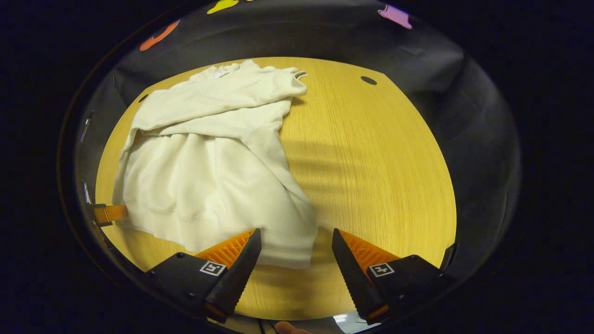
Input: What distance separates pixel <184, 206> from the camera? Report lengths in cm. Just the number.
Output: 13.3
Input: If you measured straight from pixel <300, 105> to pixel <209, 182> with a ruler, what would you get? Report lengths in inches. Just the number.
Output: 8.3
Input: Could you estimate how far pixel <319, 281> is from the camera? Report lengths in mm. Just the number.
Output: 128
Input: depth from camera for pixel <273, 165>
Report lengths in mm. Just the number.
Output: 166
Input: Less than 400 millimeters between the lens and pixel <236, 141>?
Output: yes
